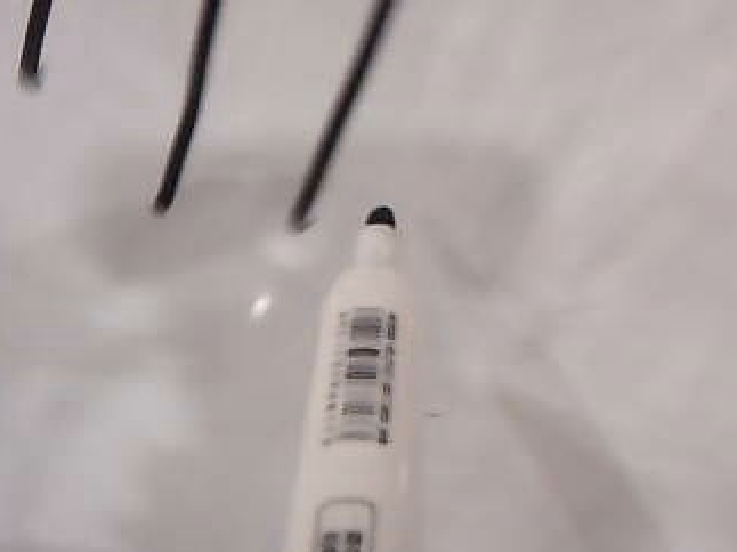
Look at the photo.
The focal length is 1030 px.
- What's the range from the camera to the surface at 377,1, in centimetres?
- Approximately 16.5 cm
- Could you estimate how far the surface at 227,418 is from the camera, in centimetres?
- Approximately 21.4 cm
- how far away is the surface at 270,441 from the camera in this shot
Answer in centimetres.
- Approximately 21.5 cm
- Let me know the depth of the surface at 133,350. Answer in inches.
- Approximately 8.3 in
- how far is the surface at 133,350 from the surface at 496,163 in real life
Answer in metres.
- Approximately 0.085 m
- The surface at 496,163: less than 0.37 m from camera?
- Yes
